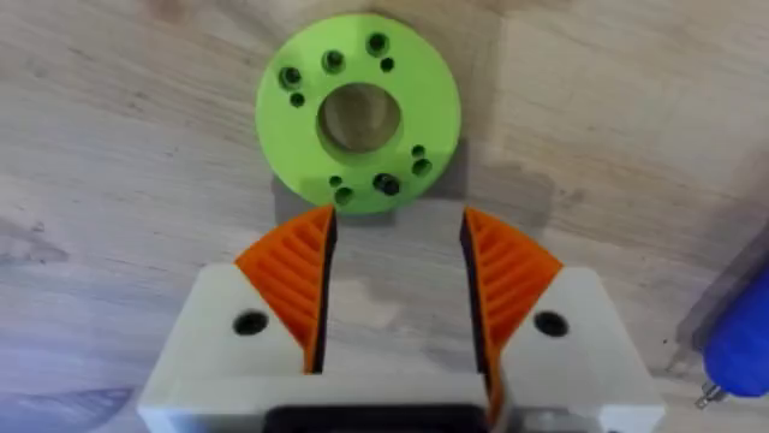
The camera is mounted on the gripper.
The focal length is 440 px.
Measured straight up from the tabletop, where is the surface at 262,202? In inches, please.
0.0

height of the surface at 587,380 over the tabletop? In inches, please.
5.9

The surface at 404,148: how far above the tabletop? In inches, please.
0.8

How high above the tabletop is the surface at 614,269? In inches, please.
0.0

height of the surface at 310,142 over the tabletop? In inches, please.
0.8

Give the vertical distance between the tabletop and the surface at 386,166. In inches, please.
0.8

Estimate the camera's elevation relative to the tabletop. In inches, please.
8.3

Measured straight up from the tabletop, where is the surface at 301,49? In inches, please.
0.8

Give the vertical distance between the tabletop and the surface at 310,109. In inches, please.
0.8

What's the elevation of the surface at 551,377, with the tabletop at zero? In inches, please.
5.9

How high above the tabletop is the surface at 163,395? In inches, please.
5.7

